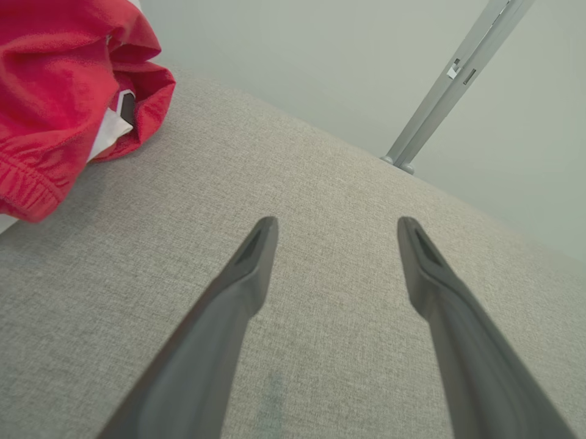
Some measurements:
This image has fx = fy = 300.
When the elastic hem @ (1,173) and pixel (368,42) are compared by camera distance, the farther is pixel (368,42).
